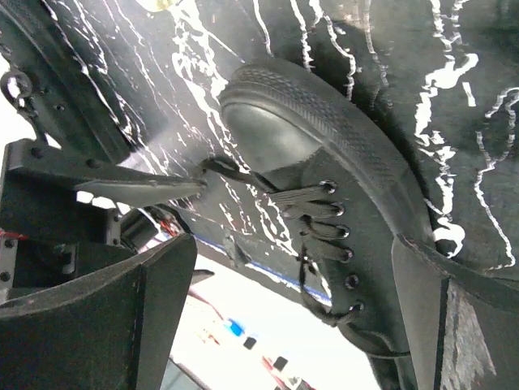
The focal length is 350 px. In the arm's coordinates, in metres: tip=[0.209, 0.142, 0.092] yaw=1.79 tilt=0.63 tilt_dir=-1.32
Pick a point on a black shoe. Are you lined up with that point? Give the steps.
Black shoe: pixel (332, 172)
Where the gripper would land, going straight down: (351, 172)
Offset right in the picture ~ -0.009 m
Offset up in the picture ~ -0.003 m
Picture right, in the arm's axes = (cos(yaw), sin(yaw)) = (cos(1.79), sin(1.79)) = (-0.217, 0.976)
Picture up, in the arm's axes = (-sin(yaw), cos(yaw)) = (-0.976, -0.217)
Move = offset right * picture right + offset up * picture up = -0.009 * (-0.217, 0.976) + (-0.003) * (-0.976, -0.217) = (0.005, -0.008) m
Goal = tip + move = (0.209, 0.142) + (0.005, -0.008) = (0.214, 0.134) m
Length of the move = sqrt(0.005**2 + (-0.008)**2) = 0.009 m
Lined up (within 0.02 m)? 0.009 < 0.02, so yes
